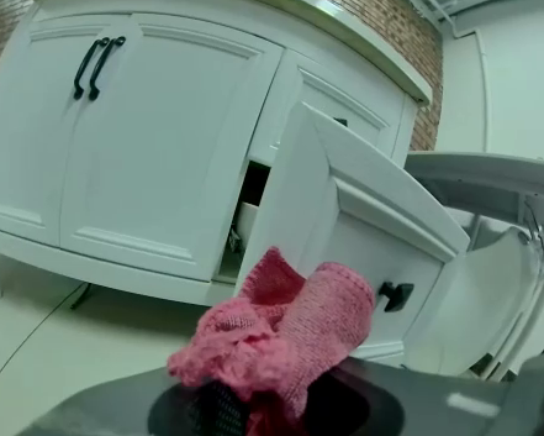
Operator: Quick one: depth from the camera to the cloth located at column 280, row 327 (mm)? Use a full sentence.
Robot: Seen from the camera, the cloth located at column 280, row 327 lies at a depth of 66mm.
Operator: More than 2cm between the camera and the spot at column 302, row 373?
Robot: Yes.
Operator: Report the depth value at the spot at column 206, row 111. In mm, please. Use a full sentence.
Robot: The spot at column 206, row 111 sits 277mm from the camera.
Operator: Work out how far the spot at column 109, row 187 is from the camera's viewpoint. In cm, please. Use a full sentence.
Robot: Seen from the camera, the spot at column 109, row 187 lies at a depth of 24.7cm.
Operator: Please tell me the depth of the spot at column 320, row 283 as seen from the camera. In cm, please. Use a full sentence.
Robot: The spot at column 320, row 283 lies at roughly 7.7cm from the camera.
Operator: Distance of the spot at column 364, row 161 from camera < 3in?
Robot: No.
